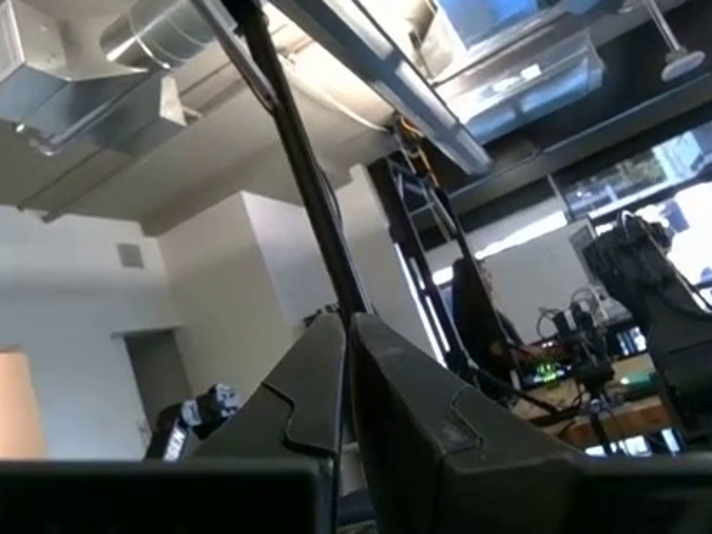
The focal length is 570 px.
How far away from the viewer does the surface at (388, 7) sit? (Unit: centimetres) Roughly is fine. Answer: about 260 cm
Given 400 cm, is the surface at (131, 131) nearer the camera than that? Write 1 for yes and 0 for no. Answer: 1
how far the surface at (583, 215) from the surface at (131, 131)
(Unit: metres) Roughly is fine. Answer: about 2.78 m
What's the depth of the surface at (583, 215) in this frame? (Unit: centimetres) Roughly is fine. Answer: about 368 cm
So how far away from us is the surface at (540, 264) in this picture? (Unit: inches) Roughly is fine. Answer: about 142 in
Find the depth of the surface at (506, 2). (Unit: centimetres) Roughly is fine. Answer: about 236 cm
